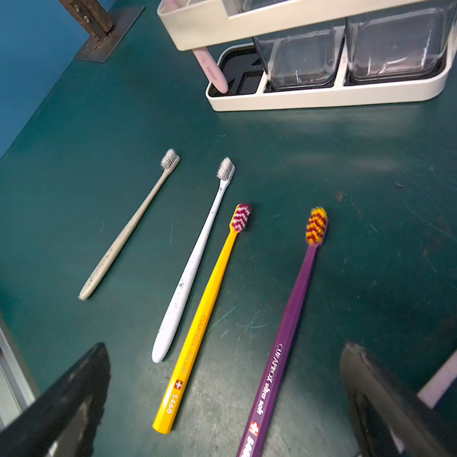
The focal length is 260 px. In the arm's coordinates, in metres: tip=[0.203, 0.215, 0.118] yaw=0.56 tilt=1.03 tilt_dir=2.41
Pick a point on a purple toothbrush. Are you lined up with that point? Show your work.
Purple toothbrush: at (292, 316)
Going straight down, the gripper lands at: (281, 363)
Error right in the picture ≈ 0.011 m
Error up in the picture ≈ 0.029 m
Picture right, in the arm's axes = (cos(yaw), sin(yaw)) = (cos(0.56), sin(0.56)) = (0.847, 0.531)
Picture up, in the arm's axes = (-sin(yaw), cos(yaw)) = (-0.531, 0.847)
Move = error right × picture right + error up × picture up = 0.011 × (0.847, 0.531) + 0.029 × (-0.531, 0.847) = (-0.006, 0.030) m
Target = tip + move = (0.203, 0.215) + (-0.006, 0.030) = (0.197, 0.245) m
Distance to move = √((-0.006)² + 0.030²) = 0.031 m
Lined up (within 0.02 m)? 0.031 ≥ 0.02, so no
